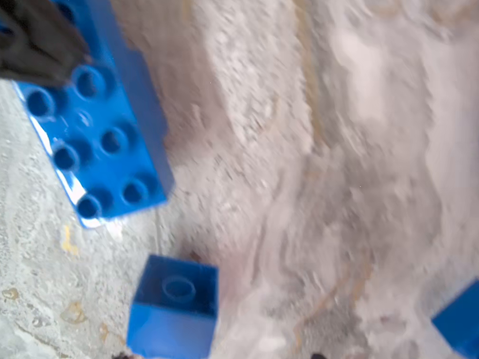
Q: How far does the camera sit from the blue lego block at <176, 300> (mm)? Digits only.
A: 120
Q: I'm curious how wide the blue lego block at <176, 300> is. Measure in mm. Digits only.
A: 30
